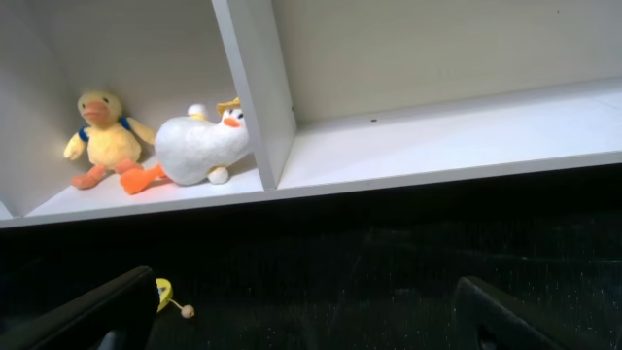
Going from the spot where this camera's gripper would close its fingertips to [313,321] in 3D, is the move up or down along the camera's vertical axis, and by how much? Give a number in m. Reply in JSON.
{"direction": "down", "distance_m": 0.097}

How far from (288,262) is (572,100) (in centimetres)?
39.7

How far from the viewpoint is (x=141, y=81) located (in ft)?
1.515

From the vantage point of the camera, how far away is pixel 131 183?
1.233ft

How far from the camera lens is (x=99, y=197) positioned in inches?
15.05

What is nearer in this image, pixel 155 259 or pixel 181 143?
pixel 181 143

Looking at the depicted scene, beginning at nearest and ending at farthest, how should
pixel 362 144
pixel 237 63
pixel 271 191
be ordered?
pixel 237 63
pixel 271 191
pixel 362 144

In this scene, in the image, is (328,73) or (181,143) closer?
(181,143)

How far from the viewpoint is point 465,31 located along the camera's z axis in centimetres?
42.6

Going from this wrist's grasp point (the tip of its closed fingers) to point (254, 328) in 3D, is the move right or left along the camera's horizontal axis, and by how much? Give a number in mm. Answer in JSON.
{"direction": "left", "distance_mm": 50}

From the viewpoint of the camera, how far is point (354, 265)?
0.330 meters

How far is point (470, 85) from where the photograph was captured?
457 mm

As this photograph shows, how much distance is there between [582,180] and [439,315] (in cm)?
27.2

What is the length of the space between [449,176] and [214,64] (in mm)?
344

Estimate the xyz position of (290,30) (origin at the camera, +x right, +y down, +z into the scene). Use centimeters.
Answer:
(-2.6, -20.2, 43.4)

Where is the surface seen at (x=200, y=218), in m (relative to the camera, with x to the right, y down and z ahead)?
(-0.161, 0.059, 0.471)

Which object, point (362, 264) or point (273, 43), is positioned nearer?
point (362, 264)

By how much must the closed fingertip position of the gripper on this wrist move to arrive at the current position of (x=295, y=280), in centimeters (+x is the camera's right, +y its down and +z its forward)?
(-1.4, 7.5, 22.9)

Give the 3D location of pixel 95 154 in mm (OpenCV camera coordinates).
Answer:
(-285, -32, 422)

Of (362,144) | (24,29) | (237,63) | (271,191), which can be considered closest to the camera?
(237,63)

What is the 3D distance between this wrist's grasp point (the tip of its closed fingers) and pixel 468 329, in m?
0.048

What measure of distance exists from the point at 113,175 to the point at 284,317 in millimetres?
314

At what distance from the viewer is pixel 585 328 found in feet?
0.767

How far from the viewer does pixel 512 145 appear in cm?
31.3

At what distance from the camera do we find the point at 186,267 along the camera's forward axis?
379 mm

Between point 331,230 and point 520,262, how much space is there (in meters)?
0.194

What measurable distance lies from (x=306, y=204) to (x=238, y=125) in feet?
0.520
